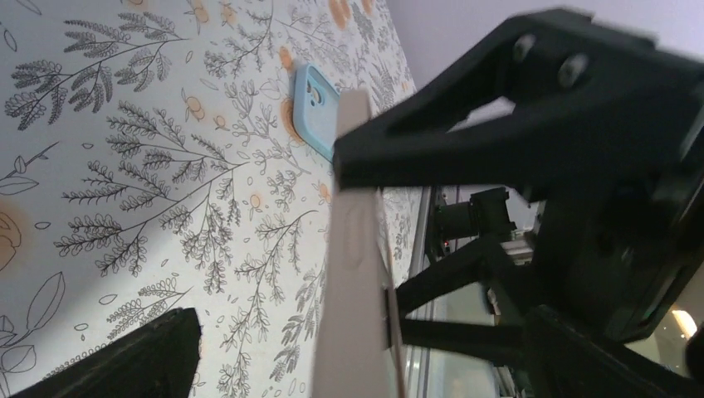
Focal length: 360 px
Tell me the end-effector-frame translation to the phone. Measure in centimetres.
left 4.1, up 1.5, forward 28.4
